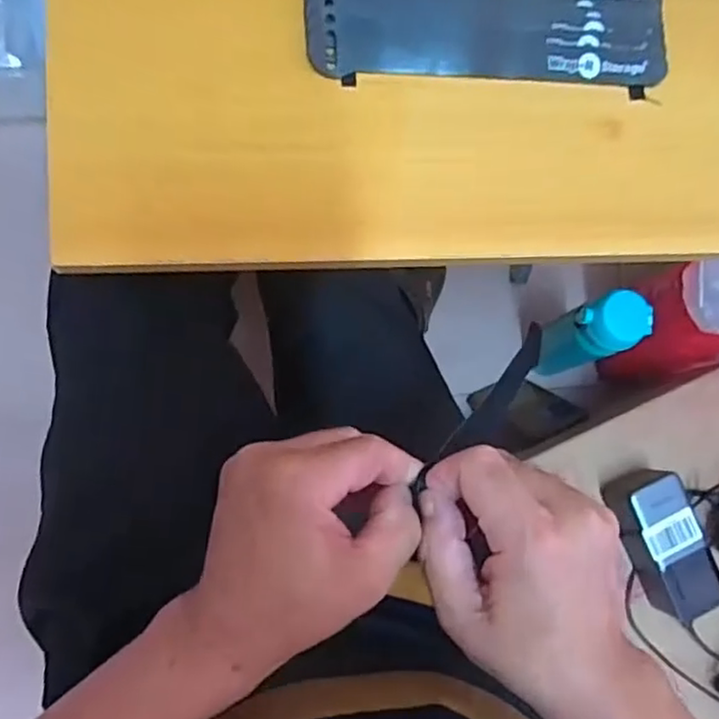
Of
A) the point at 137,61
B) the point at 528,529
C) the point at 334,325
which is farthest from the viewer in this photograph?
the point at 334,325

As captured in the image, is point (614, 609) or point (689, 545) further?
point (689, 545)

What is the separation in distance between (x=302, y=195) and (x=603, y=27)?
0.645ft

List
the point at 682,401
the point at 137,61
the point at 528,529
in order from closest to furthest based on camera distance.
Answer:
the point at 528,529 → the point at 137,61 → the point at 682,401

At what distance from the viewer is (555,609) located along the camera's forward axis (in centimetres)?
26.7

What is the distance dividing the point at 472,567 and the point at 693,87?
0.447 meters

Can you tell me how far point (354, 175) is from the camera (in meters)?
0.370

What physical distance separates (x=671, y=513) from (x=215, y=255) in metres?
0.453

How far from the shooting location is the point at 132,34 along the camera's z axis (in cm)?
36.0

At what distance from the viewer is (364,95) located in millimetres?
375

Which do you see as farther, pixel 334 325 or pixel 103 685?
pixel 334 325

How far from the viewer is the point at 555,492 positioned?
11.13 inches

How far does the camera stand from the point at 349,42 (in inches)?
14.88

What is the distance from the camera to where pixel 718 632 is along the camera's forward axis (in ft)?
2.110

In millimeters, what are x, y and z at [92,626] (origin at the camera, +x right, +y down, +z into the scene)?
(-167, 168, 412)

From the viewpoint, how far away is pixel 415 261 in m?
0.377

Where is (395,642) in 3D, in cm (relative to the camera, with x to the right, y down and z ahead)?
(2.0, 16.2, 36.9)

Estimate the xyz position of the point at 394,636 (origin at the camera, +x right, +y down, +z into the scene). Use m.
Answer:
(0.020, 0.158, 0.368)

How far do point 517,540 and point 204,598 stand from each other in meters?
0.139

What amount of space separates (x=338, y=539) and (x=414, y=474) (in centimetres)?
5.5

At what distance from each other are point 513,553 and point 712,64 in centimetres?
45.5

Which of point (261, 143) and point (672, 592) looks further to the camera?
point (672, 592)

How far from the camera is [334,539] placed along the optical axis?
0.930 ft
